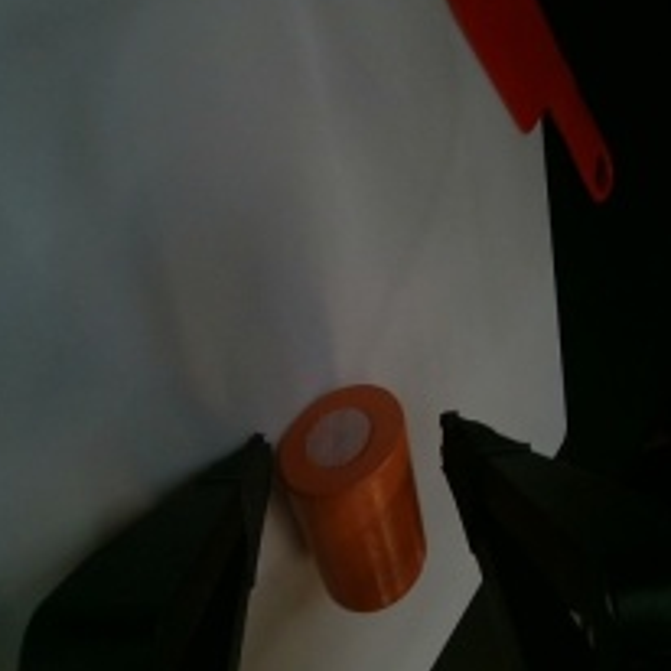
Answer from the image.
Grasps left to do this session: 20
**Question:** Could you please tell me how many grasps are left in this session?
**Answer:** 20 grasps

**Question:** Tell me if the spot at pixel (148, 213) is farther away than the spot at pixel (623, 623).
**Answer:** Yes

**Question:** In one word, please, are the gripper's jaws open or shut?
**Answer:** Open

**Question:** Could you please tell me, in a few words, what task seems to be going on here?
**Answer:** Picking up an orange cylinder

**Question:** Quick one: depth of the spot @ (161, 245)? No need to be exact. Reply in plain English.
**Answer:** The estimated depth of the spot @ (161, 245) from the camera is 5 in.

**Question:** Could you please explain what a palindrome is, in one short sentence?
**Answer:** A palindrome is a word or phrase that reads the same forwards and backwards.

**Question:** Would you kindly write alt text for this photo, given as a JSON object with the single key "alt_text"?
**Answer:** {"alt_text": "Dark gripper jaws on either side of an orange cylinder with a pale round spot on its end, on a white surface, with a red flat object with a handle at the upper right."}

